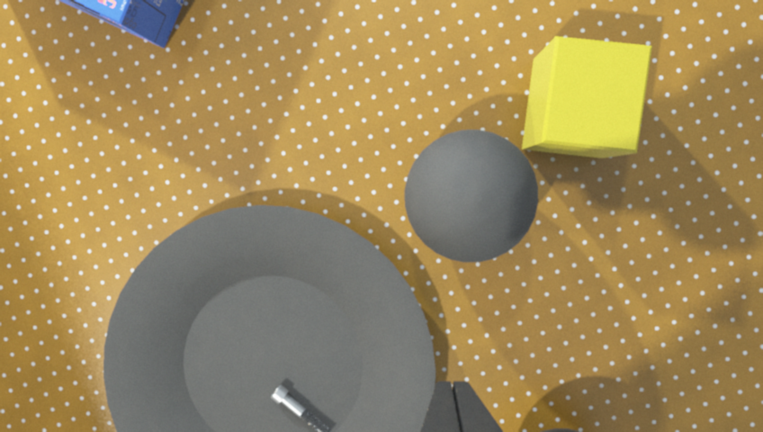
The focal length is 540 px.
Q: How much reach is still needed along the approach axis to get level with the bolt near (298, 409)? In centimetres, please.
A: 7.8
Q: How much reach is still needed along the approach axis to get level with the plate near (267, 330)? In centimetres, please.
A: 10.0
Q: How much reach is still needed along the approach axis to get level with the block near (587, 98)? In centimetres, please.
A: 10.0
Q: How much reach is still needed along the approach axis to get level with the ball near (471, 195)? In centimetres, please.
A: 7.4
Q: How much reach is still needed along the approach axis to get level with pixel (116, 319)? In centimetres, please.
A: 9.8
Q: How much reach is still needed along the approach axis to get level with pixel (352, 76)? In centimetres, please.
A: 15.2
